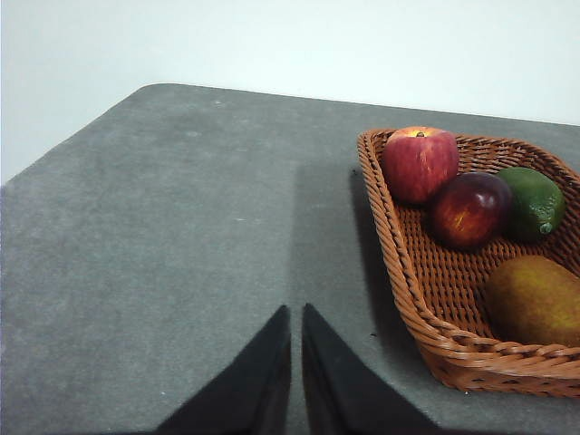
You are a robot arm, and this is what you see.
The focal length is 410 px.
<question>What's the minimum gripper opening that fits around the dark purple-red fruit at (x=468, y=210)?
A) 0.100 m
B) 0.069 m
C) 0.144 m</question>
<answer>B</answer>
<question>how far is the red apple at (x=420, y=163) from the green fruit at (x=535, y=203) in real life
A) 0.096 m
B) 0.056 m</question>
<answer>A</answer>
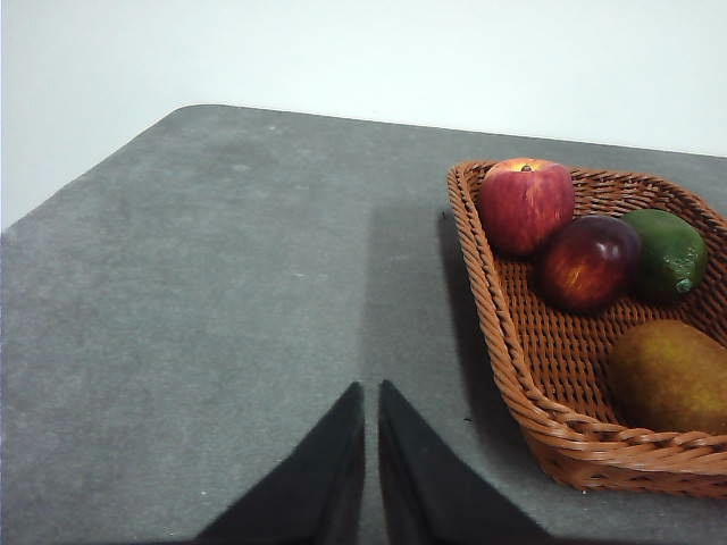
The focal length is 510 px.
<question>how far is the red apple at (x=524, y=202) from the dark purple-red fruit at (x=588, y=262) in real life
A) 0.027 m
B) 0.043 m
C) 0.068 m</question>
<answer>C</answer>
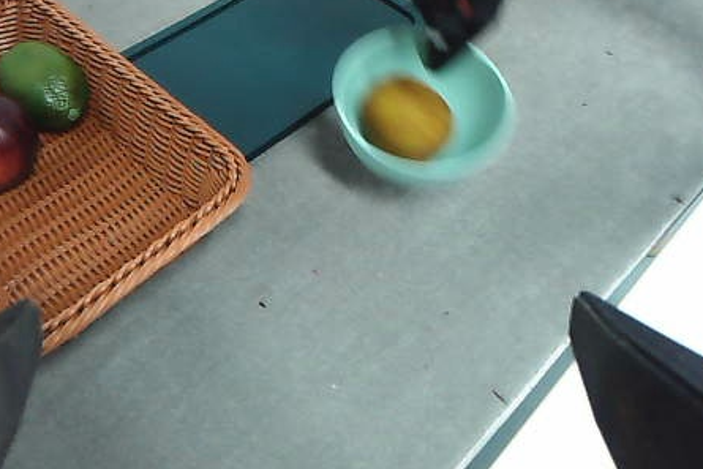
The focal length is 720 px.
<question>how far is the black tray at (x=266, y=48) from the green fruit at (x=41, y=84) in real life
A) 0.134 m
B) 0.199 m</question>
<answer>B</answer>
